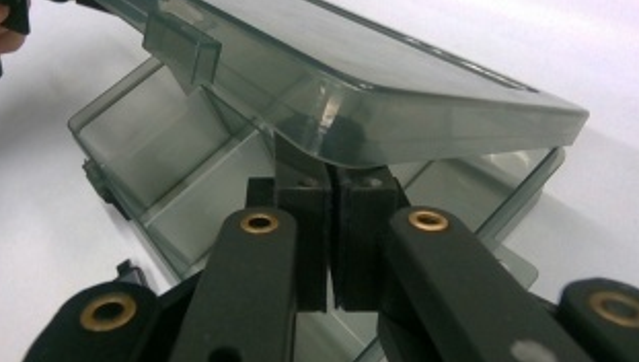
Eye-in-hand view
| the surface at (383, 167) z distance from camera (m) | 0.092 |
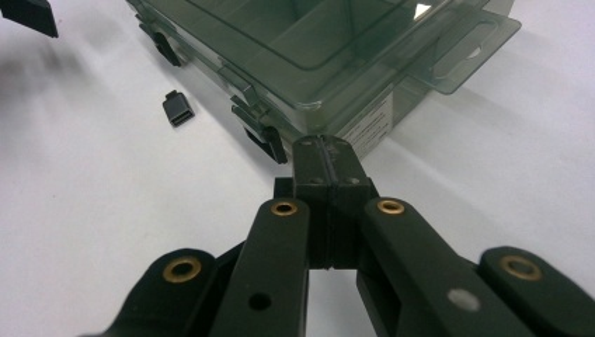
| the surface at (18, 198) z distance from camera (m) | 0.189 |
